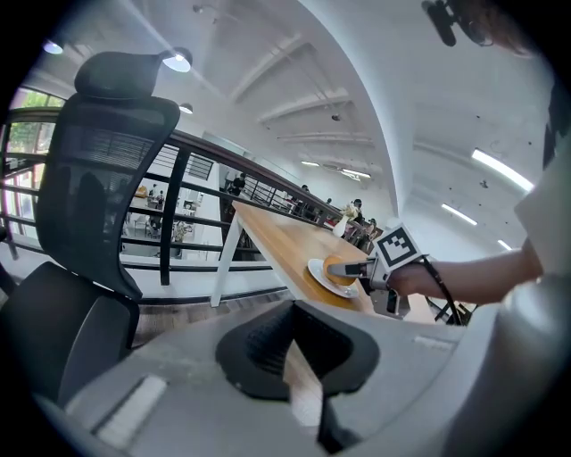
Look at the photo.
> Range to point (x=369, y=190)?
4.70 meters
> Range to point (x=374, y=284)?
0.21 meters
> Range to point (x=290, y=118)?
3.81 meters
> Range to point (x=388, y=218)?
4.30 meters
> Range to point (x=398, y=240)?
0.19 meters
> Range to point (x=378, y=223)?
4.47 meters
